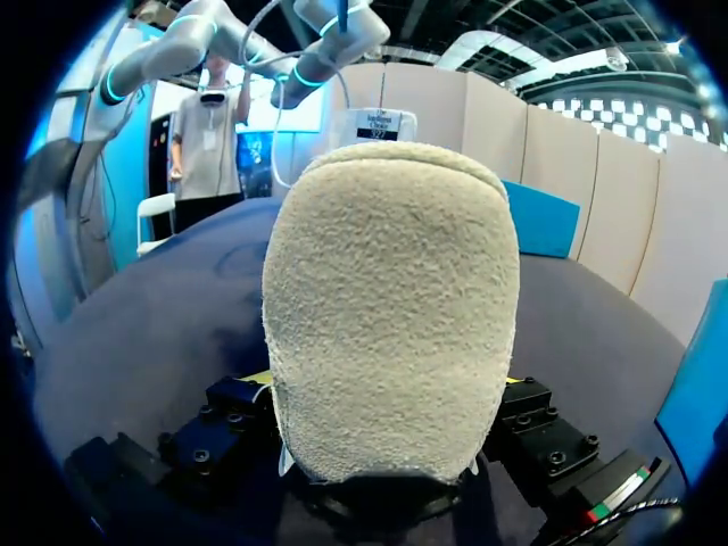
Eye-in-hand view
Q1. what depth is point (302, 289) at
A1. 2.2 inches.

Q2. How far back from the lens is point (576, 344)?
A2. 7.1 inches.

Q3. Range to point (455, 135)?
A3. 61.9 inches.

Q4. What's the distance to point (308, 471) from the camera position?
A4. 2.1 inches.

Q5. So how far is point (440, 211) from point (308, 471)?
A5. 3.2 inches.

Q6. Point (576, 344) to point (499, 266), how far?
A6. 8.8 inches.

